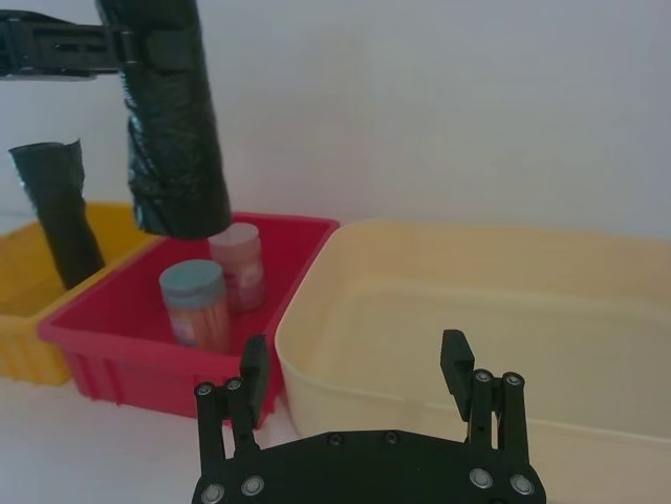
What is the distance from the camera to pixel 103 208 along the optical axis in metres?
0.525

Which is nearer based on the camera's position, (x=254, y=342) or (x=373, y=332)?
(x=254, y=342)

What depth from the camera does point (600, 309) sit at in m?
0.419

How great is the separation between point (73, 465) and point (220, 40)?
0.447m

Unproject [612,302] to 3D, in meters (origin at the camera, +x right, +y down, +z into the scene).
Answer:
(0.283, 0.053, 0.419)

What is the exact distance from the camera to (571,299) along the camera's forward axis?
42.9 cm

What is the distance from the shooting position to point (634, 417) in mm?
305

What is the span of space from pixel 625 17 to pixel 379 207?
31.2cm

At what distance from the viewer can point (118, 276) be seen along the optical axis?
1.211ft

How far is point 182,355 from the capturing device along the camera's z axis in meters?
0.272

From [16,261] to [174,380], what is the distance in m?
0.304

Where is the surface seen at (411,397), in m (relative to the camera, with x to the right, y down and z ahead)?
(0.060, 0.115, 0.326)

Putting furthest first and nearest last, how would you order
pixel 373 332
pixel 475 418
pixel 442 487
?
pixel 373 332, pixel 475 418, pixel 442 487

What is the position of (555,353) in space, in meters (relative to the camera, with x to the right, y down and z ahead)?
(0.196, 0.091, 0.367)

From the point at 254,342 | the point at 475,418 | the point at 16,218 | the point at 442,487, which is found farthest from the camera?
the point at 16,218

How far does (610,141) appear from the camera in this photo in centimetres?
44.3

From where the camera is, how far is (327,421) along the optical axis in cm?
25.0

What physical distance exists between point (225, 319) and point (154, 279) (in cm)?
11.1

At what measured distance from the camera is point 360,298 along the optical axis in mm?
449

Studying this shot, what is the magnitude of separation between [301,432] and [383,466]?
0.190 meters

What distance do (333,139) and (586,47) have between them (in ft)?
0.919

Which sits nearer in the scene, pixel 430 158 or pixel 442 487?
pixel 442 487

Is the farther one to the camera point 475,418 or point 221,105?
point 221,105
